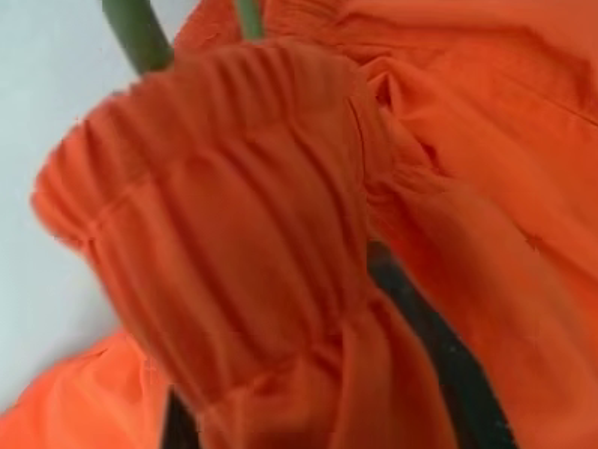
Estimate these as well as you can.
(1) How far is the spot at pixel (245, 302) from where the picture was taken?
Solution: Looks like 68 mm.
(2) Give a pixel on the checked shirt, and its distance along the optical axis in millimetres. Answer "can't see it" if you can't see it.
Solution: can't see it
